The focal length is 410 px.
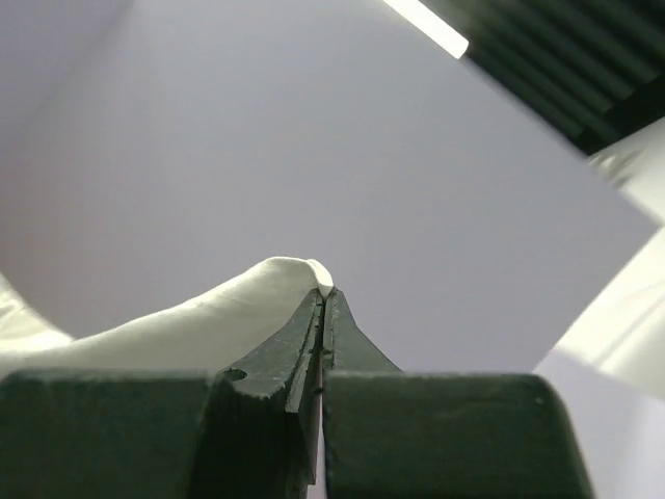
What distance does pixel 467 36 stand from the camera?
2833mm

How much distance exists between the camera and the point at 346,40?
86.4 cm

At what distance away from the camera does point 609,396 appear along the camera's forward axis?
72.9cm

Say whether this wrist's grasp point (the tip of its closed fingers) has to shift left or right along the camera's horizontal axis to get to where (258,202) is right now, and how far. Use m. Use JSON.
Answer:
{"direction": "left", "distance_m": 0.170}

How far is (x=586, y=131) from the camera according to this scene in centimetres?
254.0

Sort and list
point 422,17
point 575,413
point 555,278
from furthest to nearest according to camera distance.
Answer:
1. point 422,17
2. point 555,278
3. point 575,413

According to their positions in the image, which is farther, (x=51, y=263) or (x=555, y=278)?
(x=51, y=263)

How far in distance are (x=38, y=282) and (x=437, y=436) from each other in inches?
44.17

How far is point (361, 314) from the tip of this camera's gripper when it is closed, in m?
0.710

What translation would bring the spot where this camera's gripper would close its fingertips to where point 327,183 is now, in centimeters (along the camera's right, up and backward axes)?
(-2.2, 15.2, -70.8)

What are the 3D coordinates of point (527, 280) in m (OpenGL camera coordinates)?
(0.373, -0.066, -0.815)

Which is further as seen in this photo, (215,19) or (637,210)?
(215,19)

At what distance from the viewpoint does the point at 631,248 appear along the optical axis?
792 mm

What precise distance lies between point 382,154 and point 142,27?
0.613 metres

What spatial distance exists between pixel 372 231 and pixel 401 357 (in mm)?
265

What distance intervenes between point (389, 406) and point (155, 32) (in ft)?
3.557

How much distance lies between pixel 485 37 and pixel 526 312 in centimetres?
255.4

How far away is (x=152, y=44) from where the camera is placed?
0.903 m

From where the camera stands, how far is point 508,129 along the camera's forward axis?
2.721 ft

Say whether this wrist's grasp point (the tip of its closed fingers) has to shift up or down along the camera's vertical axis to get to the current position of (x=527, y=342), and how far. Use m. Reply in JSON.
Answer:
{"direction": "down", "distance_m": 0.172}

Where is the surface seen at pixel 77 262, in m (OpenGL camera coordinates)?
(-0.588, -0.034, -0.903)

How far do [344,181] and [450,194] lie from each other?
22.0 cm

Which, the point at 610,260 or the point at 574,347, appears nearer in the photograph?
the point at 610,260

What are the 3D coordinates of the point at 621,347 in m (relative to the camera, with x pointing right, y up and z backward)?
(0.581, -0.207, -0.835)

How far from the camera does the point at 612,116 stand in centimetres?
239.1

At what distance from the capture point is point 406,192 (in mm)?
845

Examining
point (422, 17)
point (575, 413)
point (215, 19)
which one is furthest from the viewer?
point (422, 17)
